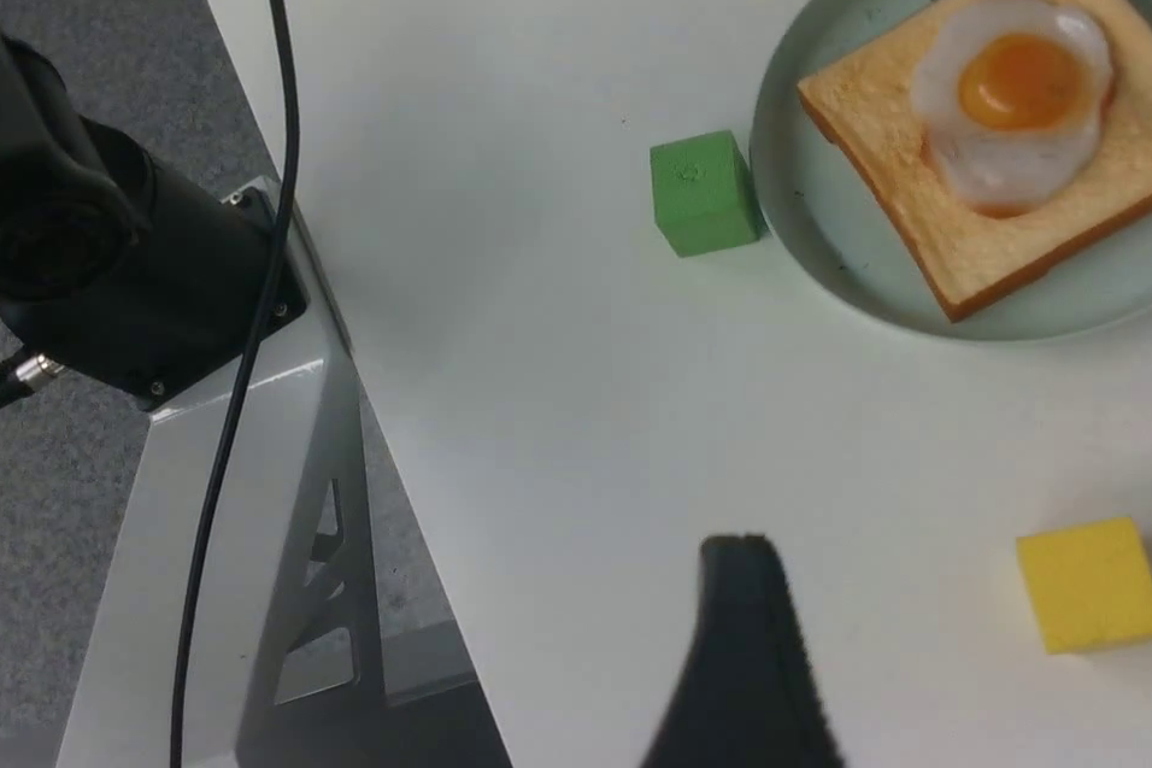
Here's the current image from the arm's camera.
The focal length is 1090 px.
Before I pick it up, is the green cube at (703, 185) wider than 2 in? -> No
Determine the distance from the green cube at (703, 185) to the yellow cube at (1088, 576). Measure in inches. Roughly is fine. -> Around 8 in.
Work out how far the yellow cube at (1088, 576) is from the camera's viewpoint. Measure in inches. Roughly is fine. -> Somewhere near 13 in.
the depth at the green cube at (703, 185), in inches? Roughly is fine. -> Roughly 17 in.
